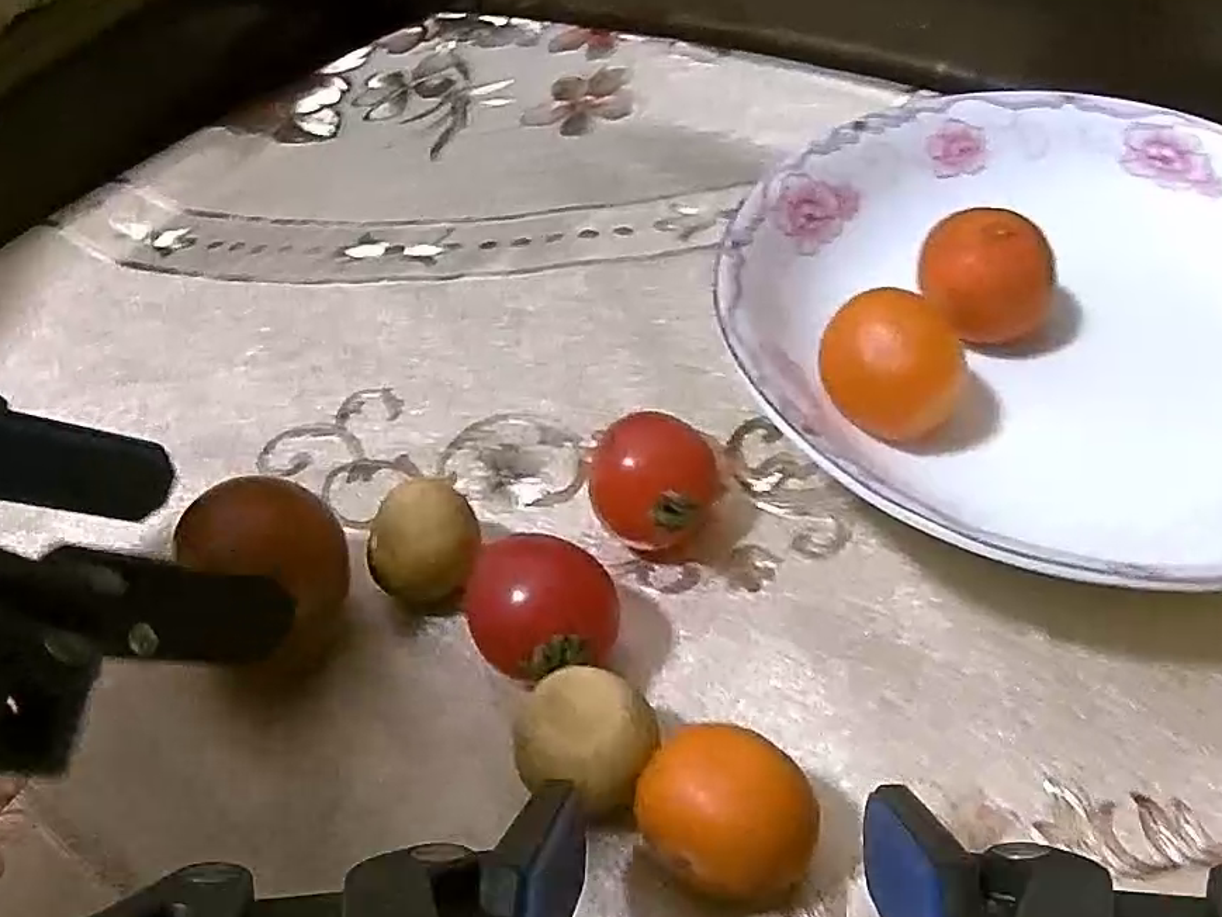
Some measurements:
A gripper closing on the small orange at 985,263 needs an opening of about 3 centimetres.
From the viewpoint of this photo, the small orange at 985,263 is 23 centimetres away.
